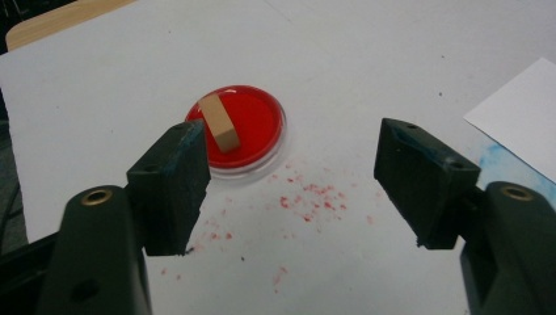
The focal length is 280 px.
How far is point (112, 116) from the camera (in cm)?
24.8
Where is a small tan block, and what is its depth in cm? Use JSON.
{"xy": [218, 122], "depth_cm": 18.7}
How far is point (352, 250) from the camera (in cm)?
17.5
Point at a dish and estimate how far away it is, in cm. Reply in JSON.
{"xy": [253, 124], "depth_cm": 21.3}
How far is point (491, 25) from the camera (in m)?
0.263
